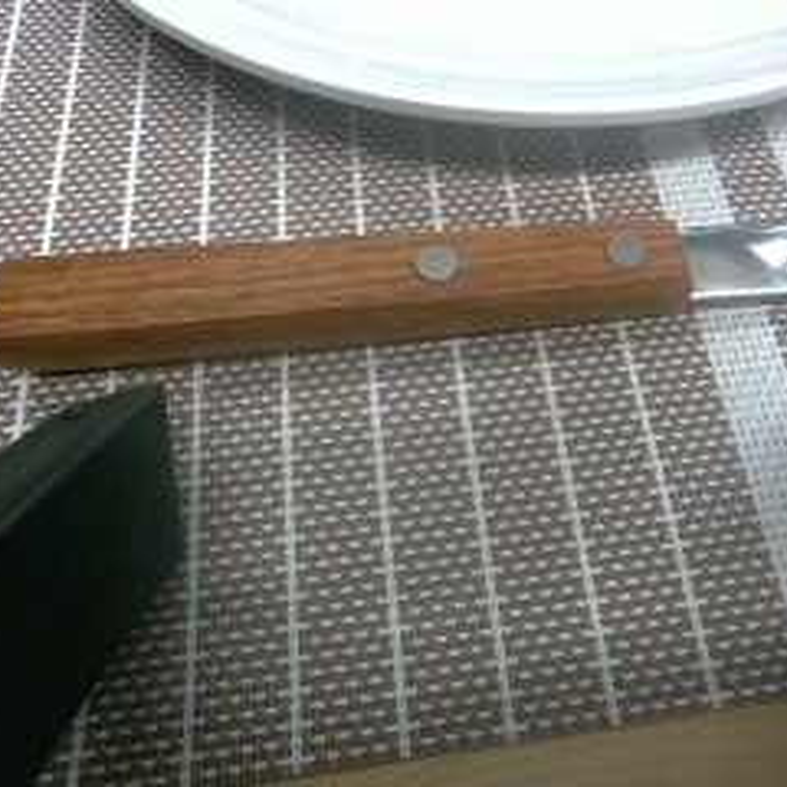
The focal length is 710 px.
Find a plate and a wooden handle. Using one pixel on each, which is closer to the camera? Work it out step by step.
Plate: at (477, 60), depth ≈ 12.0 cm
Wooden handle: at (100, 309), depth ≈ 9.6 cm
Compare the depths: 9.6 < 12.0
Closer to the camera: wooden handle
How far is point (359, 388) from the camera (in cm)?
10.4
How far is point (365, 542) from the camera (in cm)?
9.4
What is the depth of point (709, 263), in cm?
11.0
